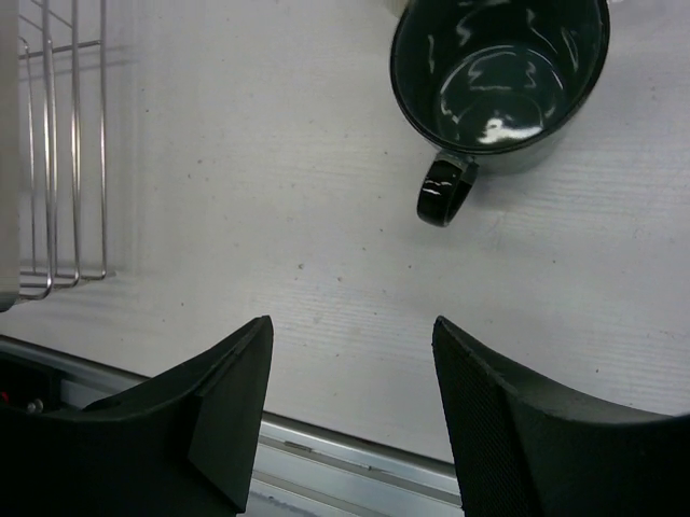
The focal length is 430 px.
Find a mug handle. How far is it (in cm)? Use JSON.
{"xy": [449, 180], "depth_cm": 19.5}
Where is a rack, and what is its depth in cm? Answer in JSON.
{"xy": [58, 167], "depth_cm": 39.7}
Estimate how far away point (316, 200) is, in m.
0.304
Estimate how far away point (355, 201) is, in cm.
29.4
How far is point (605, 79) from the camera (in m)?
0.238
